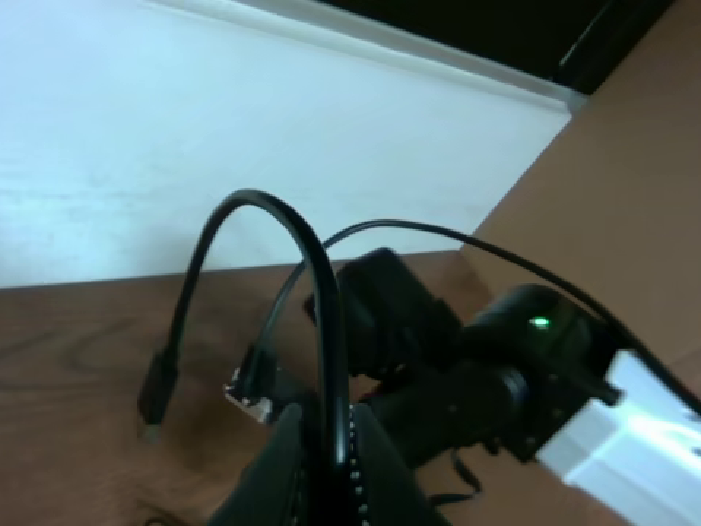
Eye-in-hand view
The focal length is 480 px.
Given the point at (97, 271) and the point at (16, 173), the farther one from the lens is the point at (97, 271).
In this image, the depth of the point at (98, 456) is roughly 45.5 centimeters.
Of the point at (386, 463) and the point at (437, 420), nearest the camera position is the point at (386, 463).
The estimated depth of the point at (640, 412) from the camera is 21.7 centimeters.
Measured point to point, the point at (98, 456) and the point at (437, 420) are 37.7 centimeters apart.
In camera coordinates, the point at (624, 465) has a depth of 21.5 centimeters.
